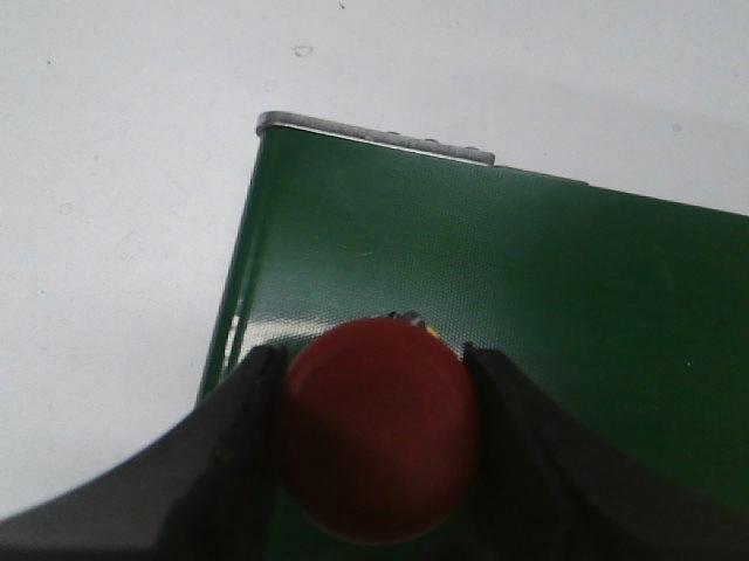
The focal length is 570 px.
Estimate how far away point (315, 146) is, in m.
0.190
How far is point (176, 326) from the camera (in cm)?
24.4
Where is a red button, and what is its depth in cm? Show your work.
Position in the image: (382, 434)
Endpoints: (275, 428), (476, 428)
Size in the image = 476 - 275 = 201 px
Physical size ≈ 3.8 cm
Depth = focal length × physical size / size in the image = 570 × 3.8 / 201 = 10.8 cm
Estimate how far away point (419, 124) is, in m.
0.270
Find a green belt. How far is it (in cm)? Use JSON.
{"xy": [562, 304], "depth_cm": 18.6}
